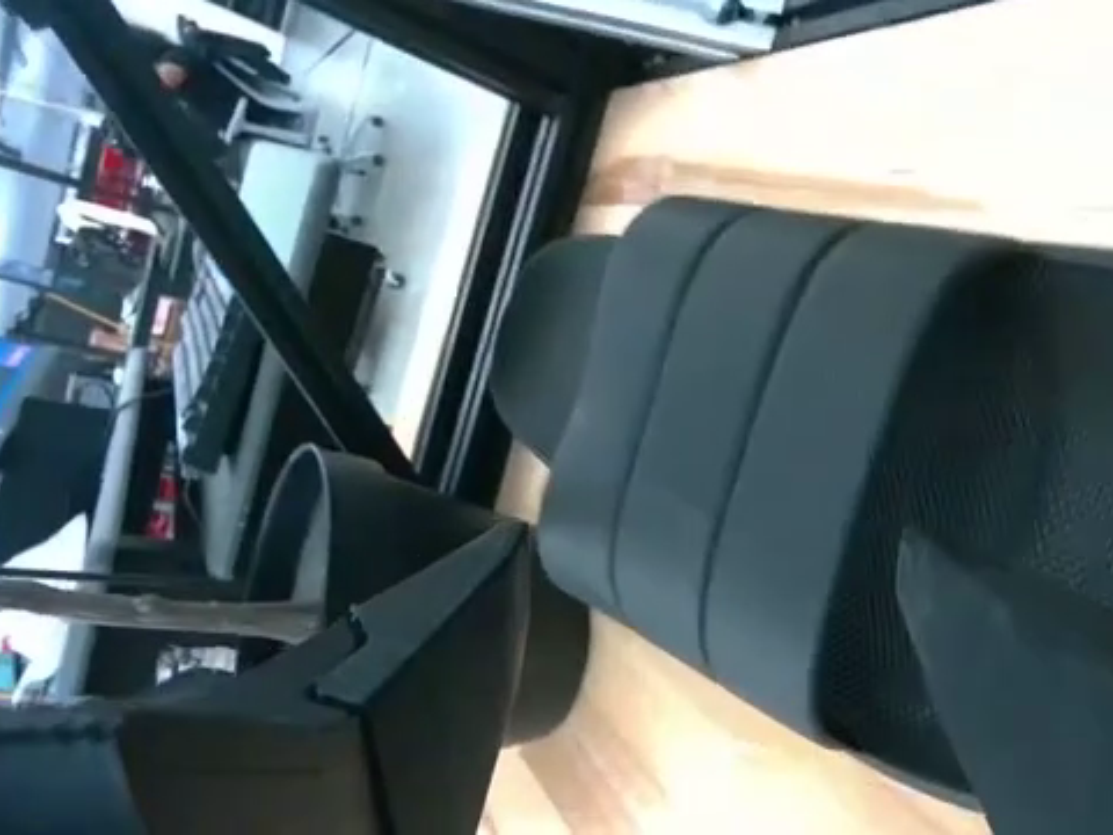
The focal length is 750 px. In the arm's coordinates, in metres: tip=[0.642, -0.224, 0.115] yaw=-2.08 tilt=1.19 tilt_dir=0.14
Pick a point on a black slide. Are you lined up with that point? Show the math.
Black slide: at (840, 381)
Where the gripper would land if it went straight down: (833, 579)
Error right in the picture ≈ 0.010 m
Error up in the picture ≈ 0.031 m
Picture right, in the arm's axes = (cos(yaw), sin(yaw)) = (cos(-2.08), sin(-2.08)) = (-0.487, -0.873)
Picture up, in the arm's axes = (-sin(yaw), cos(yaw)) = (0.873, -0.487)
Move = error right * picture right + error up * picture up = 0.010 * (-0.487, -0.873) + 0.031 * (0.873, -0.487) = (0.022, -0.024) m
New position = tip + move = (0.642, -0.224) + (0.022, -0.024) = (0.664, -0.248) m
Distance to move = sqrt(0.022^2 + (-0.024)^2) = 0.033 m
Lined up (within 0.02 m)? 0.033 >= 0.02, so no
